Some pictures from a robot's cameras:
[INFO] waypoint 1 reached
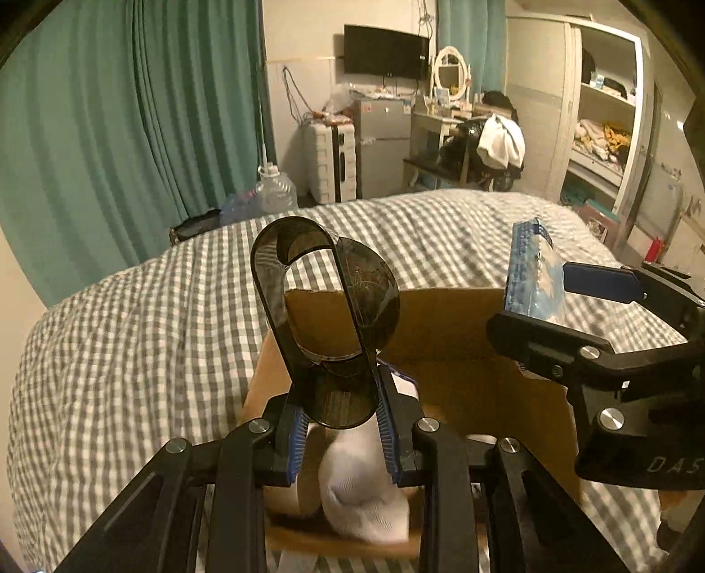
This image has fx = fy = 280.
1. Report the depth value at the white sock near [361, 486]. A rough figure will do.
around 123 millimeters
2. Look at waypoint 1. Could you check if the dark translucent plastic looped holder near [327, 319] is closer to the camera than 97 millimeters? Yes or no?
no
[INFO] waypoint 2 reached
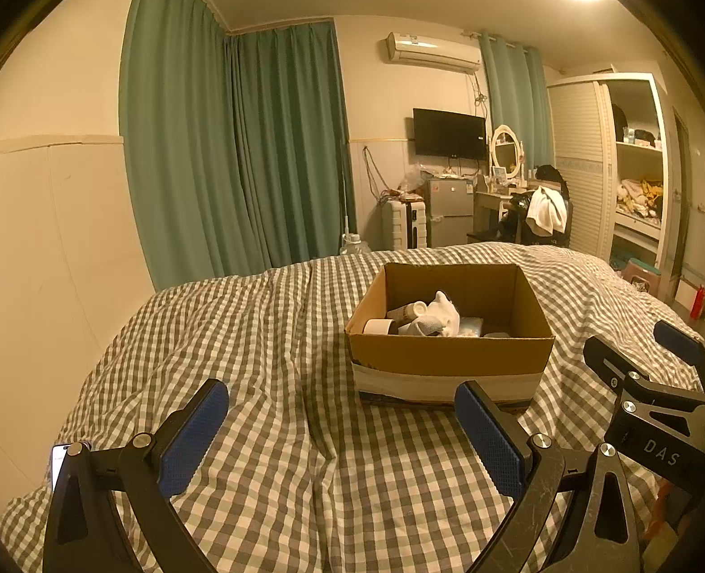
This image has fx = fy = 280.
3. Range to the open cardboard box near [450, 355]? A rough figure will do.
around 252 millimeters
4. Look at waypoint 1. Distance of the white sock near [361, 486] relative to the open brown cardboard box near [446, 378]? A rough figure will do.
around 161 millimeters
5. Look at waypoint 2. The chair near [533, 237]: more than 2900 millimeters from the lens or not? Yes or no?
no
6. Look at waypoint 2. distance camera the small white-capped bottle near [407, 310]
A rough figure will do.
around 338 millimeters
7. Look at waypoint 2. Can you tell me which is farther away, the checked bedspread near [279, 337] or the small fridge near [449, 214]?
the small fridge
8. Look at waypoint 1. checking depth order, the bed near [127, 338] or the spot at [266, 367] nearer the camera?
the spot at [266, 367]
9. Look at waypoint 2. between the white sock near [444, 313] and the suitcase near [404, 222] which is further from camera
the suitcase
